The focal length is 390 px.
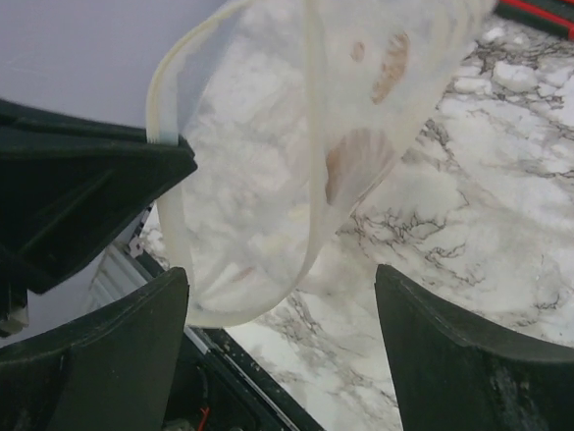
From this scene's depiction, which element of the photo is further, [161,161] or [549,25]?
[549,25]

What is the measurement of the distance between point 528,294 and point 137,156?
29.2 cm

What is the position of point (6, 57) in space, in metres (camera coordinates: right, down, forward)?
(-0.313, -0.176, 0.437)

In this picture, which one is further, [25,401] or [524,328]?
[524,328]

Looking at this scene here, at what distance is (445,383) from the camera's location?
0.078 m

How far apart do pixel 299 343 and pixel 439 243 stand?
173 millimetres

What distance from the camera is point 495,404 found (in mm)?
58

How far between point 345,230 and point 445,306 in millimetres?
295

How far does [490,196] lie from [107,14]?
0.489 m

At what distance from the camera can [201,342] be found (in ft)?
1.553

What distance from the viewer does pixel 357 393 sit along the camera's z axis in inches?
13.80

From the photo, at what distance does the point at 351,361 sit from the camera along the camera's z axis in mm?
361

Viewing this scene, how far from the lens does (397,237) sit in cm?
36.0

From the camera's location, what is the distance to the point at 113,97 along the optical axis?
1.741ft

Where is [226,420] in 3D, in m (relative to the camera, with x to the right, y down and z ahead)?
(-0.068, 0.230, 0.425)

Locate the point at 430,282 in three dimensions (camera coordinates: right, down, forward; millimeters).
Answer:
(126, 59, 334)

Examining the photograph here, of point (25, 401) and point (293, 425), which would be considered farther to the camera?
point (293, 425)

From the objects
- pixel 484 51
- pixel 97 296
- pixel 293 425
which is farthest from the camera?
pixel 97 296

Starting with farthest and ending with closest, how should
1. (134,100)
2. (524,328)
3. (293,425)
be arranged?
(134,100) > (293,425) > (524,328)

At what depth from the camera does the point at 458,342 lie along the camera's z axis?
0.075m

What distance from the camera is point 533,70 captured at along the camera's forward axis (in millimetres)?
321

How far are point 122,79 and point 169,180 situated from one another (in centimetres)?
42.5

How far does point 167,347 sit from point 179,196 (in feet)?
0.286
